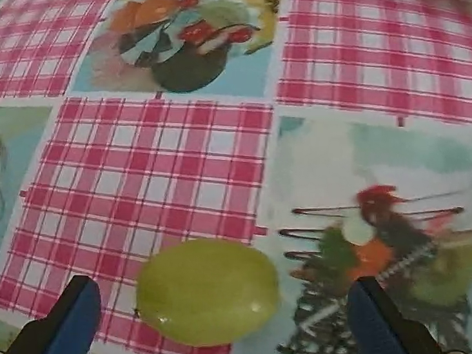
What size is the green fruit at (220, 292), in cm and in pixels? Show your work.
Actual size ≈ 5.0 cm
Opposite edges: (136, 295), (280, 290)
Size in pixels = √((280 − 136)² + (295 − 290)²) = 144 px
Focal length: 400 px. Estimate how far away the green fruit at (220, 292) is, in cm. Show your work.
Distance from the camera = focal length × actual size / size in pixels = 400 × 5.0 / 144 = 13.9 cm
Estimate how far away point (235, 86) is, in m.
0.20
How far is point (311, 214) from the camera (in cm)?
16.6
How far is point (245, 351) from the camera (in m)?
0.15
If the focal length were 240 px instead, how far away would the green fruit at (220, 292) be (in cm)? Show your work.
Distance from the camera = focal length × actual size / size in pixels = 240 × 5.0 / 144 = 8.3 cm
